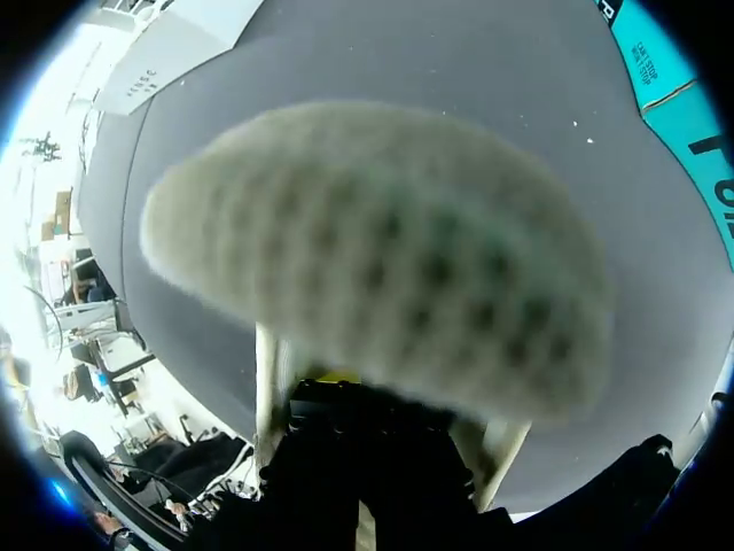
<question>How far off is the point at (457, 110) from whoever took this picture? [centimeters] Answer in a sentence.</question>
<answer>The z-distance from the camera to the point at (457, 110) is 10.6 centimeters.</answer>
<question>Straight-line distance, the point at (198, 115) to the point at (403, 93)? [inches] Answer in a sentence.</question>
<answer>The straight-line distance between the point at (198, 115) and the point at (403, 93) is 7.7 inches.</answer>
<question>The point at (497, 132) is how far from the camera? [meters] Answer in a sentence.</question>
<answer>The distance from the camera to the point at (497, 132) is 0.102 meters.</answer>
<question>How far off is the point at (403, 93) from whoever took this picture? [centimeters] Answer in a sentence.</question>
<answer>The depth of the point at (403, 93) is 11.1 centimeters.</answer>
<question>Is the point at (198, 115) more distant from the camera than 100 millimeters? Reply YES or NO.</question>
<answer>YES</answer>
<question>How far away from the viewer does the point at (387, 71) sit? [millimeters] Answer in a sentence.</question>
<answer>In this image, the depth of the point at (387, 71) is roughly 111 millimeters.</answer>
